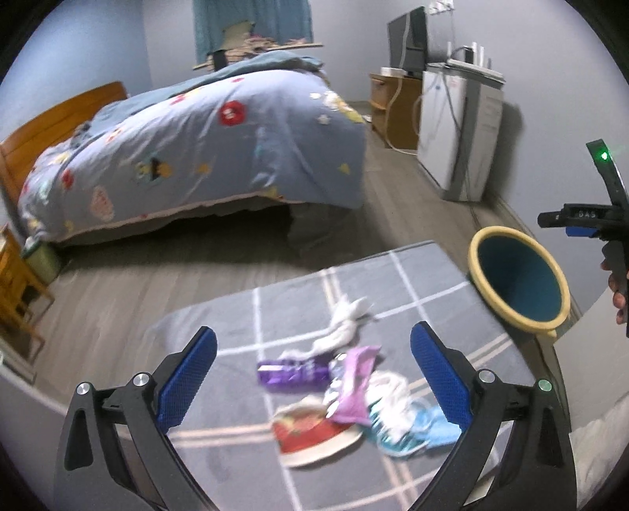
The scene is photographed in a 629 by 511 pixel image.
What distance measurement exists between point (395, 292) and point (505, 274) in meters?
0.35

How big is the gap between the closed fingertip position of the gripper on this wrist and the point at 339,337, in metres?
0.19

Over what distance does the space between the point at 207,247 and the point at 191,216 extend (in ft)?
0.46

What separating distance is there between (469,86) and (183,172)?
103.6 cm

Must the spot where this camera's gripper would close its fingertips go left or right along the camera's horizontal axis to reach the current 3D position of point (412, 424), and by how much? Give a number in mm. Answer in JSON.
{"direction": "right", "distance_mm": 111}

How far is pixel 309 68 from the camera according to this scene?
2.435 feet

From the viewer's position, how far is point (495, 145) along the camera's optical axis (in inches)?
29.10

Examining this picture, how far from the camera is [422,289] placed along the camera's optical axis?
367mm

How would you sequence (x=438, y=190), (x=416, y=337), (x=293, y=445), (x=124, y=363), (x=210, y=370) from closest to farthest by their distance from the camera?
(x=416, y=337)
(x=293, y=445)
(x=210, y=370)
(x=124, y=363)
(x=438, y=190)

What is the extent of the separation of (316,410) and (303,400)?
1.9cm

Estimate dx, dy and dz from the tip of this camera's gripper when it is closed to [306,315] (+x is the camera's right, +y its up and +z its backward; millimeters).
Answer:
(-13, -49, -224)

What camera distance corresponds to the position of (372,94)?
149.8cm

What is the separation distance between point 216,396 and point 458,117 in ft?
3.57

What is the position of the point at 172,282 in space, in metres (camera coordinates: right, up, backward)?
(-0.485, -0.078, -0.721)

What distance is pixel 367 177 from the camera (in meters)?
1.13

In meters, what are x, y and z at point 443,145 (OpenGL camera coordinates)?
(0.558, 0.495, -0.860)

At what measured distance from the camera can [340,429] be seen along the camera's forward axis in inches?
8.63

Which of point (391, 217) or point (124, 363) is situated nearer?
point (124, 363)

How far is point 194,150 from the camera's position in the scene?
573 millimetres

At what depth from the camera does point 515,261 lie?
0.42m

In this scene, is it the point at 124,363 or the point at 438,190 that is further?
the point at 438,190

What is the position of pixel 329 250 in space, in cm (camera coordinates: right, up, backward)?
(4.7, 2.9, -77.7)

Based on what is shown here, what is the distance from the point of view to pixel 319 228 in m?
0.78

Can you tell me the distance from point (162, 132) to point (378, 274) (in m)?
0.71

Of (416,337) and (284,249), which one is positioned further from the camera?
(284,249)

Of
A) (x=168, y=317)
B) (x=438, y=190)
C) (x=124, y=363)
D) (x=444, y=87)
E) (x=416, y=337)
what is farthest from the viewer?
(x=438, y=190)

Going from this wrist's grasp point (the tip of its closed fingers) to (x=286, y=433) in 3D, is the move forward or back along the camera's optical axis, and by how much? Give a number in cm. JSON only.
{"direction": "forward", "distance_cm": 8.8}
